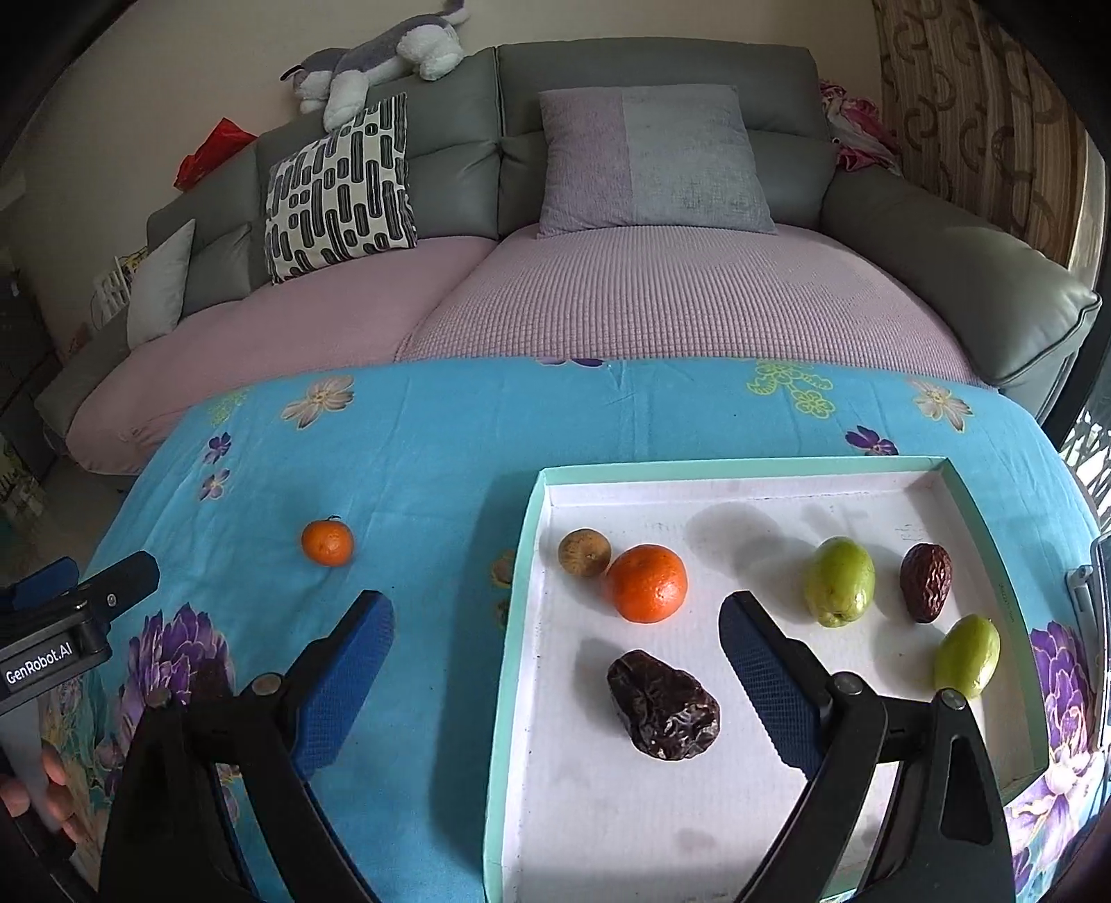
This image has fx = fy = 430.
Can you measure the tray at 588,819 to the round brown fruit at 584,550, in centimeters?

The distance is about 13 centimeters.

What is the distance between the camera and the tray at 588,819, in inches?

About 5 inches.

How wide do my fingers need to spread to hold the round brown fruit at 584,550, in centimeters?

The round brown fruit at 584,550: about 3 centimeters.

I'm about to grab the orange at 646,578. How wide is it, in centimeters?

roughly 4 centimeters

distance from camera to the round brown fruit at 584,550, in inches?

About 8 inches from the camera.

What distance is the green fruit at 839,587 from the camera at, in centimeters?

Estimated at 16 centimeters.

